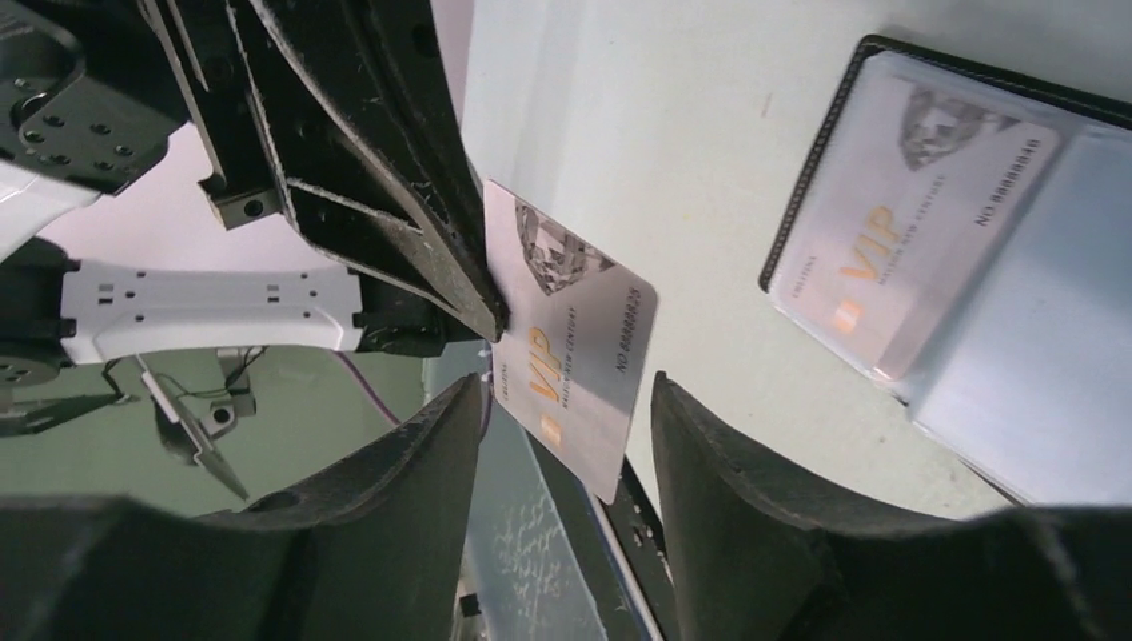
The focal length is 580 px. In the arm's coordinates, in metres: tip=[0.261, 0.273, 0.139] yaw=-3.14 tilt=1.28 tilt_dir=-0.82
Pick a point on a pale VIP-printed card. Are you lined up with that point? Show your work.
Pale VIP-printed card: pixel (572, 326)
Where the gripper would land if it went straight down: (575, 384)
Offset right in the image ≈ 0.010 m
Offset up in the image ≈ 0.017 m
Image right, in the arm's axes = (cos(yaw), sin(yaw)) = (cos(-3.14), sin(-3.14)) = (-1.000, -0.002)
Image up, in the arm's axes = (-sin(yaw), cos(yaw)) = (0.002, -1.000)
Move = offset right × image right + offset up × image up = 0.010 × (-1.000, -0.002) + 0.017 × (0.002, -1.000) = (-0.010, -0.017) m
Target = tip + move = (0.261, 0.273) + (-0.010, -0.017) = (0.251, 0.256) m
Length of the move = √((-0.010)² + (-0.017)²) = 0.01972 m
Lined up (within 0.02 m)? 0.01972 < 0.02, so yes
